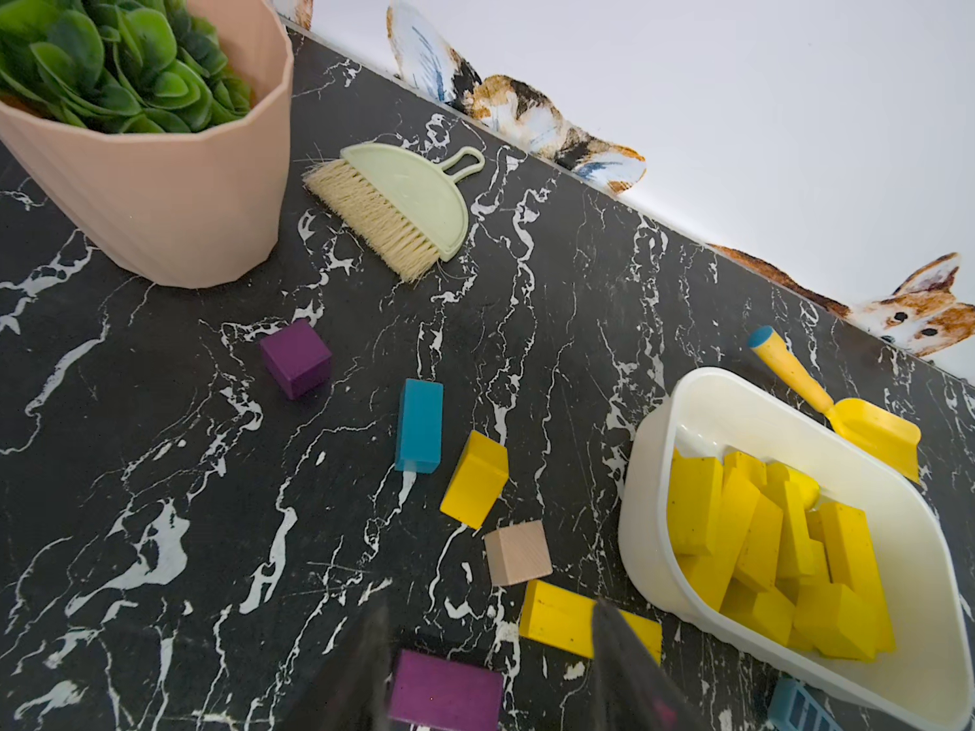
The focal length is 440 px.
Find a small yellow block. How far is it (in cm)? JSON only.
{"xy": [695, 485], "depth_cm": 28.7}
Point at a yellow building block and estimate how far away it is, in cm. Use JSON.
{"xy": [481, 471], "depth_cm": 27.0}
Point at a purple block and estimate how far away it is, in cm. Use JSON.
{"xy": [447, 695], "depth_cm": 22.7}
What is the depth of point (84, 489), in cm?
22.5
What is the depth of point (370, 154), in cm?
37.0
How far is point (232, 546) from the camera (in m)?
0.24
